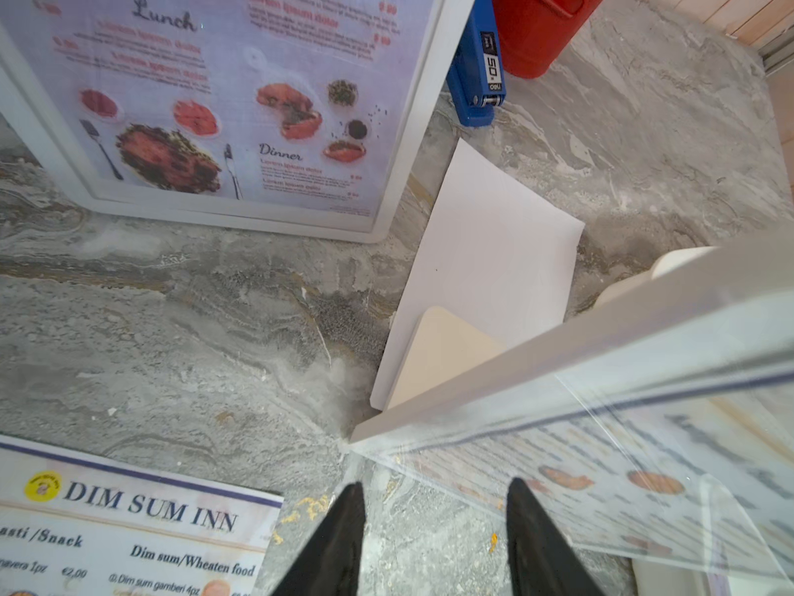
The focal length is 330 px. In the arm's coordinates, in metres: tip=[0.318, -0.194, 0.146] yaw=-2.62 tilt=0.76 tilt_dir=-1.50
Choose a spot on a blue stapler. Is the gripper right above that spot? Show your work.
Blue stapler: pixel (474, 77)
Spot straight below the gripper: (372, 442)
Offset right in the picture: about 0.073 m
Offset up in the picture: about 0.241 m
Picture right, in the arm's axes = (cos(yaw), sin(yaw)) = (cos(-2.62), sin(-2.62)) = (-0.867, -0.498)
Picture up, in the arm's axes = (-sin(yaw), cos(yaw)) = (0.498, -0.867)
Move = offset right * picture right + offset up * picture up = 0.073 * (-0.867, -0.498) + 0.241 * (0.498, -0.867) = (0.057, -0.245) m
Target = tip + move = (0.318, -0.194) + (0.057, -0.245) = (0.375, -0.439) m
Distance to move = sqrt(0.057^2 + (-0.245)^2) = 0.252 m
Lined up (within 0.02 m)? 0.252 >= 0.02, so no
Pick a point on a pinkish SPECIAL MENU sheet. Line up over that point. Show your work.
Pinkish SPECIAL MENU sheet: pixel (239, 100)
Spot straight below the gripper: (372, 442)
Offset right in the picture: about -0.069 m
Offset up in the picture: about 0.135 m
Picture right, in the arm's axes = (cos(yaw), sin(yaw)) = (cos(-2.62), sin(-2.62)) = (-0.867, -0.498)
Picture up, in the arm's axes = (-sin(yaw), cos(yaw)) = (0.498, -0.867)
Move = offset right * picture right + offset up * picture up = -0.069 * (-0.867, -0.498) + 0.135 * (0.498, -0.867) = (0.127, -0.083) m
Target = tip + move = (0.318, -0.194) + (0.127, -0.083) = (0.445, -0.277) m
Distance to move = sqrt(0.127^2 + (-0.083)^2) = 0.152 m
Lined up before moving (within 0.02 m)? 0.152 >= 0.02, so no
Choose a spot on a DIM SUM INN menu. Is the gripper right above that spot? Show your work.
DIM SUM INN menu: pixel (84, 524)
Spot straight below the gripper: (372, 442)
Offset right in the picture: about -0.130 m
Offset up in the picture: about -0.034 m
Picture right, in the arm's axes = (cos(yaw), sin(yaw)) = (cos(-2.62), sin(-2.62)) = (-0.867, -0.498)
Picture up, in the arm's axes = (-sin(yaw), cos(yaw)) = (0.498, -0.867)
Move = offset right * picture right + offset up * picture up = -0.130 * (-0.867, -0.498) + (-0.034) * (0.498, -0.867) = (0.096, 0.094) m
Target = tip + move = (0.318, -0.194) + (0.096, 0.094) = (0.414, -0.100) m
Distance to move = sqrt(0.096^2 + 0.094^2) = 0.134 m
Lined up (within 0.02 m)? 0.134 >= 0.02, so no
